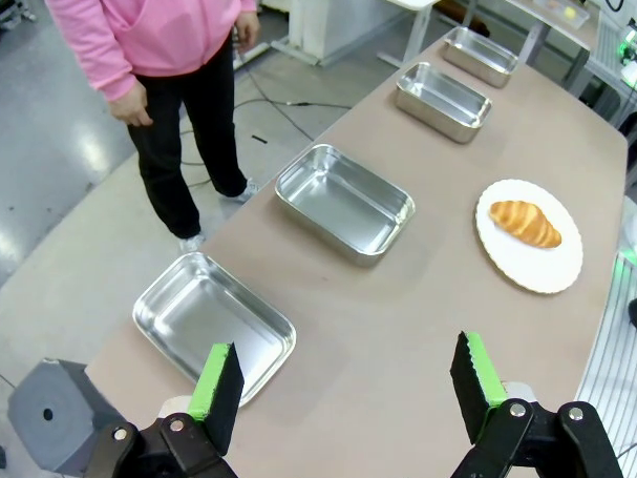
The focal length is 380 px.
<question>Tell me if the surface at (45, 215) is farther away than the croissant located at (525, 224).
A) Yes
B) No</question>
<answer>A</answer>
